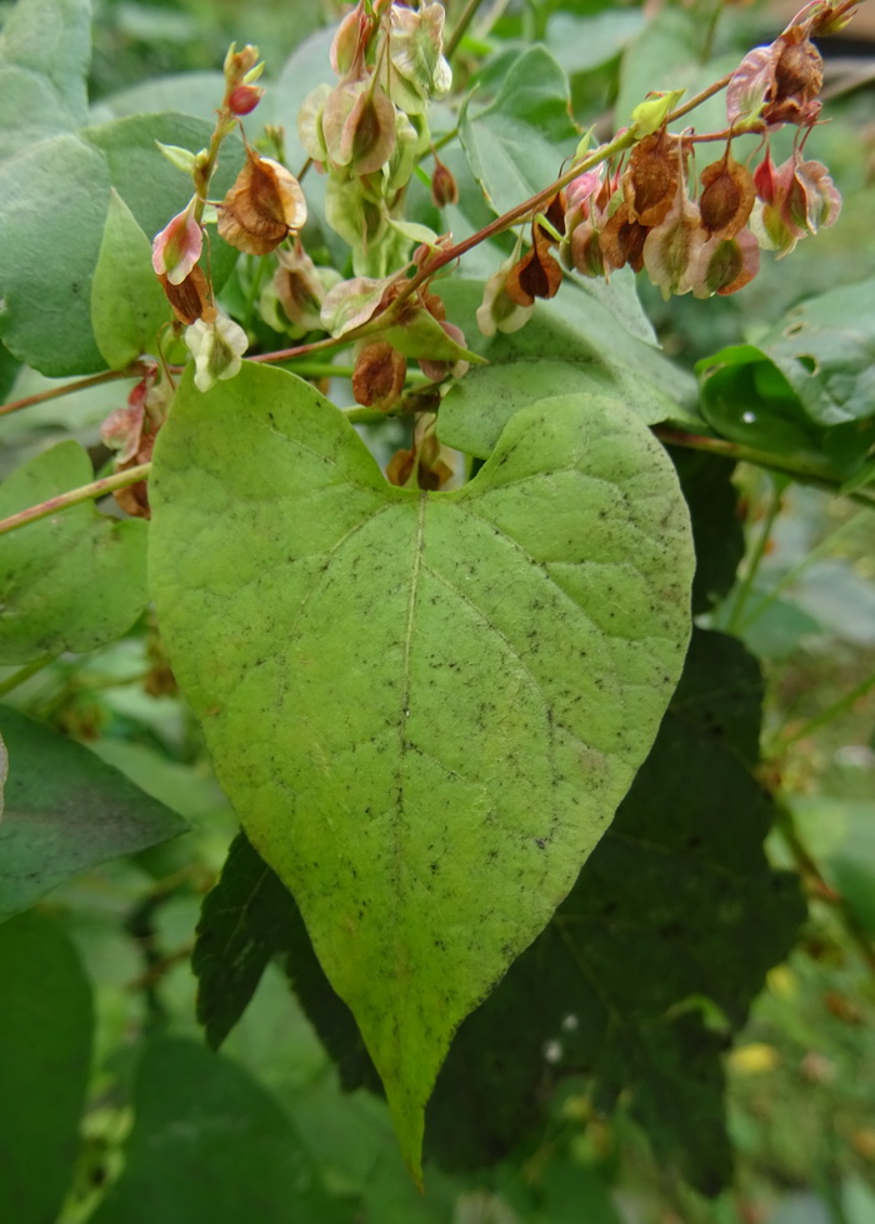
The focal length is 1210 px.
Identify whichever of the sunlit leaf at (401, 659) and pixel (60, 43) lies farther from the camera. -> pixel (60, 43)
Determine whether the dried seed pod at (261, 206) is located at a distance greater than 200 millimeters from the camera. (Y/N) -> N.
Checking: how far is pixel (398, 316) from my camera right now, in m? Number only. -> 0.112
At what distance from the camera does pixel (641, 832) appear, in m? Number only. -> 0.157
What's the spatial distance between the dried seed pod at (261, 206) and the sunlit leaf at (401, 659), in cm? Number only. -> 4.3
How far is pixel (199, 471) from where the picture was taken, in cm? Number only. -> 10.9
